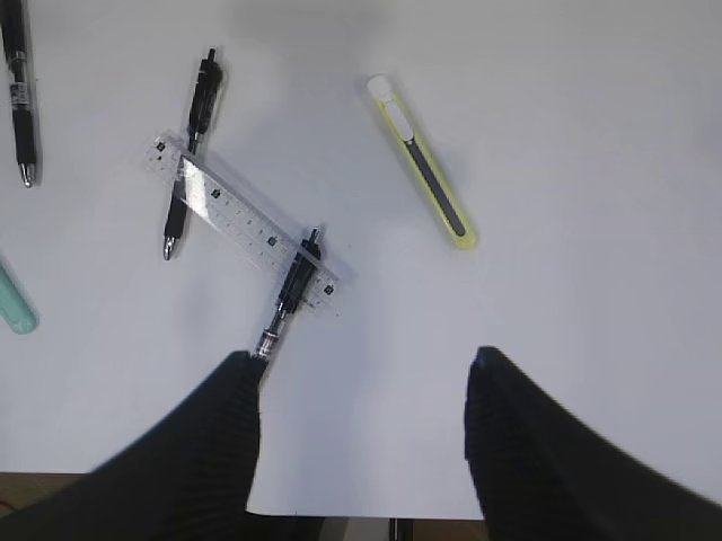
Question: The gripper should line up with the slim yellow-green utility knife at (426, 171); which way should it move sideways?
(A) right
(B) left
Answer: A

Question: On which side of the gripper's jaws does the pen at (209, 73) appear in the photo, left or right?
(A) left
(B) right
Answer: A

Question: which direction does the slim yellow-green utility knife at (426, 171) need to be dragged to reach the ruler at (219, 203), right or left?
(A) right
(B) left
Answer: B

